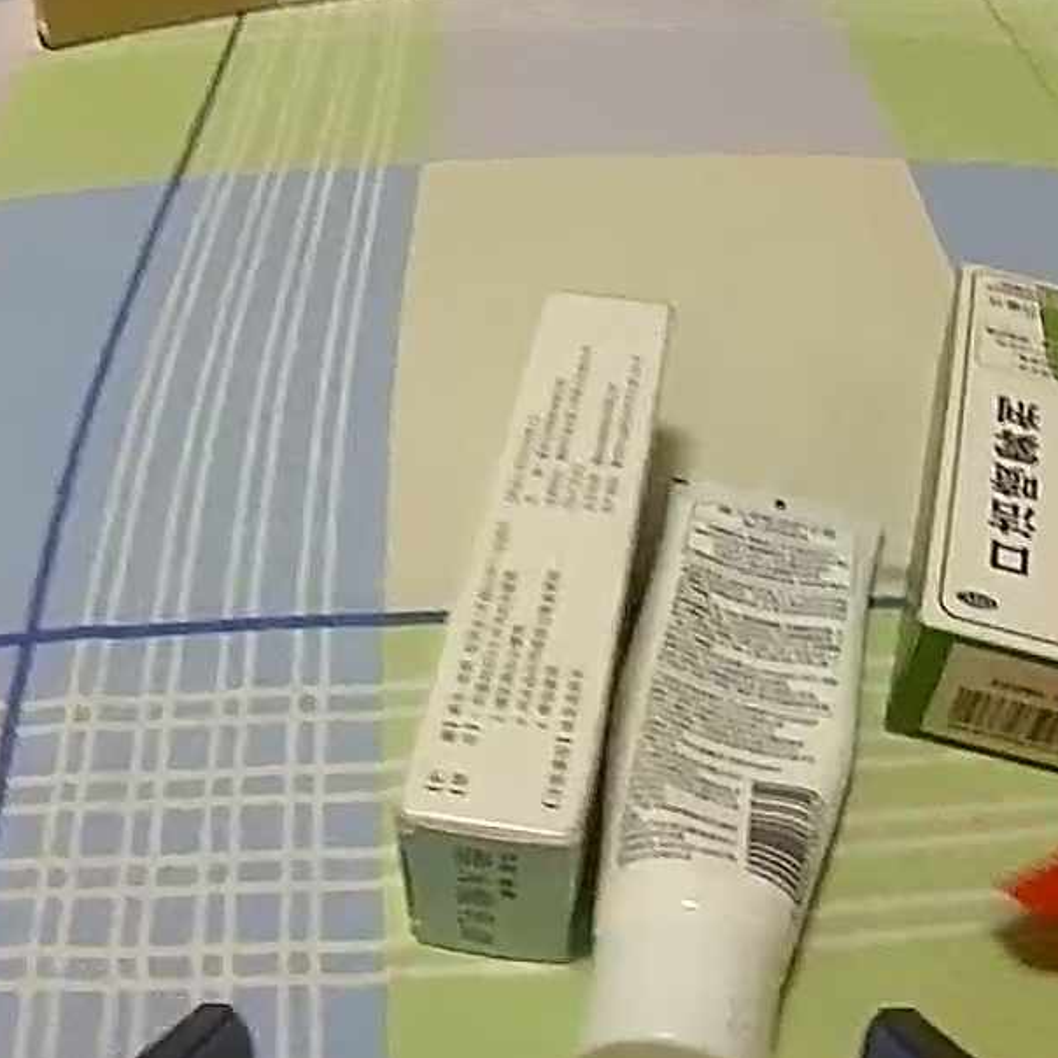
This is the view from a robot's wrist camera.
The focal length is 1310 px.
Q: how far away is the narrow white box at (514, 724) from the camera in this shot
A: 192 millimetres
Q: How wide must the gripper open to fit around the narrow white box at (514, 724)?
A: 26 millimetres
